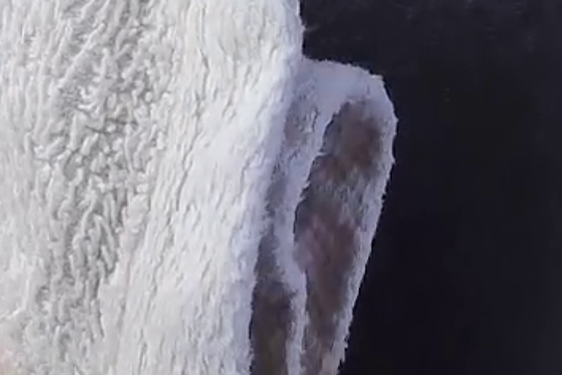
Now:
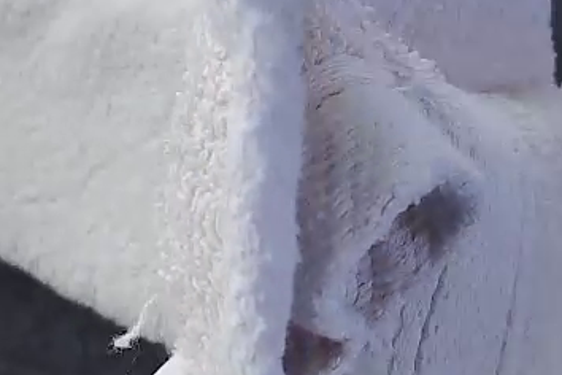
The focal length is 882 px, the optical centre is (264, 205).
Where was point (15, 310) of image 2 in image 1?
out of view
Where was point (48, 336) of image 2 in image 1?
out of view
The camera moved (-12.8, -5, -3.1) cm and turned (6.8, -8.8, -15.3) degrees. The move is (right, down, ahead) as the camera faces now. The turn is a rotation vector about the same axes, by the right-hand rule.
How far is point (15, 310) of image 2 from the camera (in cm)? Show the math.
Match in image 1: out of view, so can't triangulate
Depth by eye ≈ 24.3 cm
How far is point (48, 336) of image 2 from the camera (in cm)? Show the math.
Match in image 1: out of view, so can't triangulate
Depth by eye ≈ 23.7 cm
